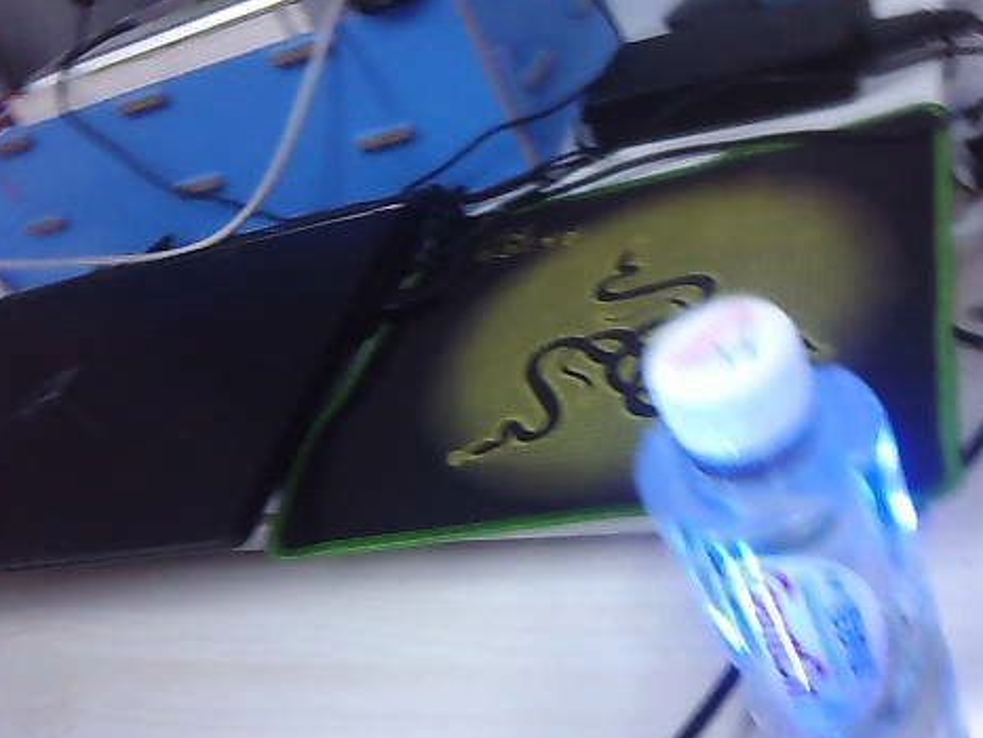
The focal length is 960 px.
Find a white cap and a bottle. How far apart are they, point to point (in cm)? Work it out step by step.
White cap: at (726, 367), depth ≈ 18.8 cm
Bottle: at (768, 479), depth ≈ 19.9 cm
Difference across the image ≈ 2.5 cm
Depth difference = 19.9 - 18.8 = 1.1 cm
Total distance = sqrt(difference across the image^2 + depth difference^2) = sqrt(2.5^2 + 1.1^2) = 2.7 cm
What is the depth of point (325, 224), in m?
0.564
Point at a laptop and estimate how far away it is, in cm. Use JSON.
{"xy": [112, 412], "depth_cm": 48.2}
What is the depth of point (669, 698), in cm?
35.5
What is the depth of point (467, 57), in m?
0.532
